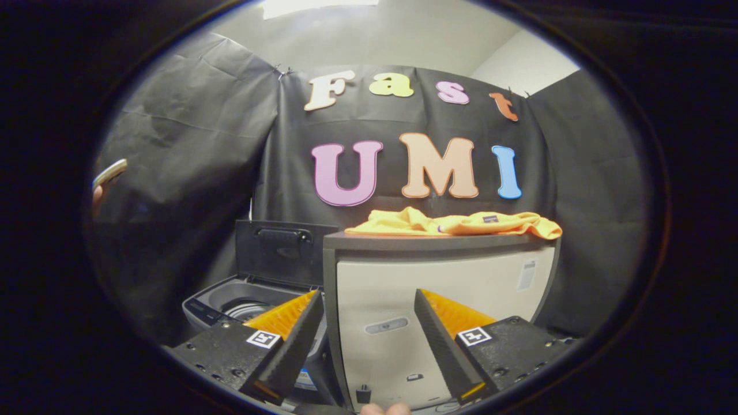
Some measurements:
| sensor-to-spot at pixel (514, 282) distance | 19 cm. |
| farther from camera (the spot at pixel (499, 294) vs the spot at pixel (339, 140)) | The spot at pixel (339, 140). |
| the cabinet at (400, 296)–the spot at pixel (450, 112) distance | 88 cm. |
| real distance the spot at pixel (234, 295) to the spot at pixel (339, 140) | 77 cm. |
| the cabinet at (400, 296) depth (from camera) | 19 cm. |
| how much farther the spot at pixel (317, 124) is than the spot at pixel (261, 252) | 23 cm. |
| lens-to-spot at pixel (450, 112) distance | 70 cm. |
| the spot at pixel (234, 295) camera distance | 42 cm. |
